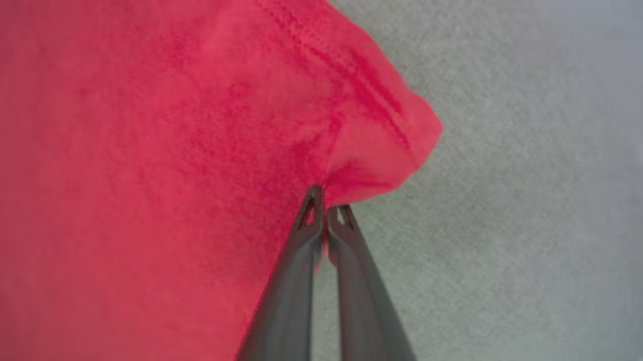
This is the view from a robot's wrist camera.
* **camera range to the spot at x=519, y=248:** 14.3cm.
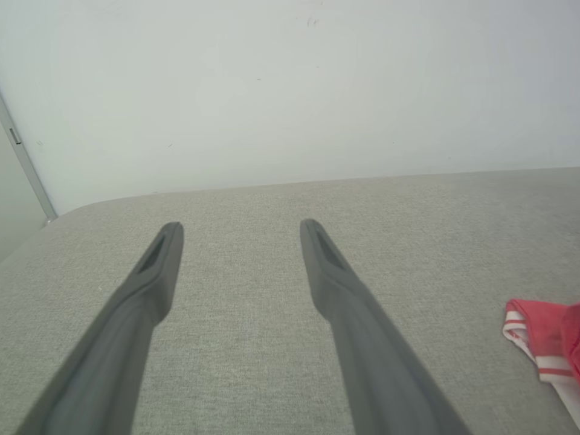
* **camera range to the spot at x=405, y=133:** 65.8cm.
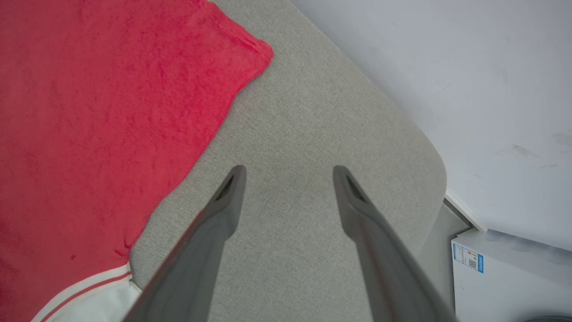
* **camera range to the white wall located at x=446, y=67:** 37.2cm.
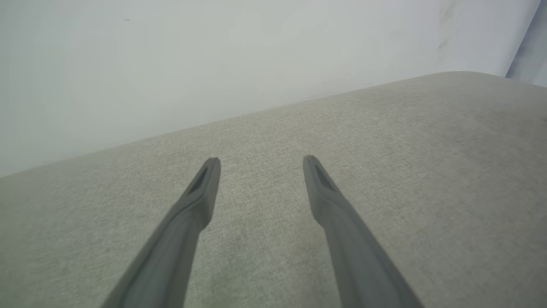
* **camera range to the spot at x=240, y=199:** 18.1cm.
